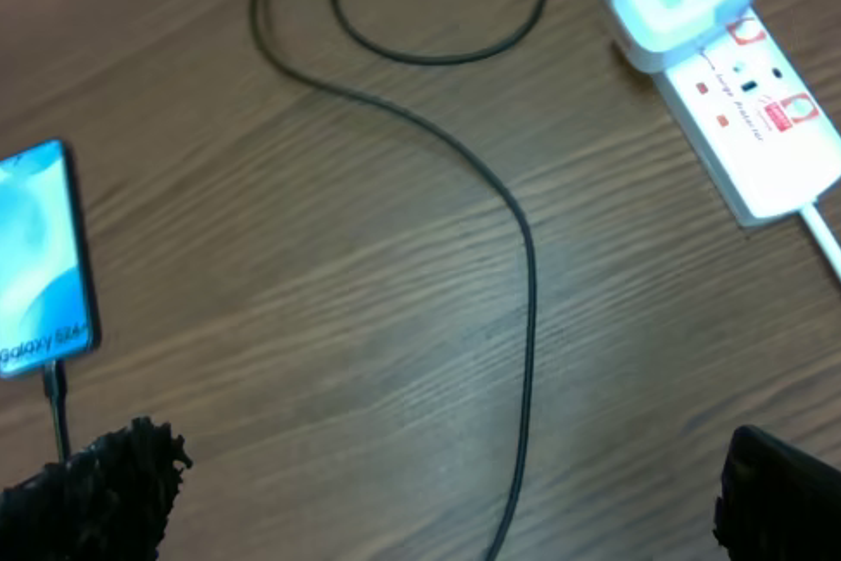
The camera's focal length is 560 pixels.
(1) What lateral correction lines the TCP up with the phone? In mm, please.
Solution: left: 294
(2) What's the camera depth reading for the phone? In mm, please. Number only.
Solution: 388
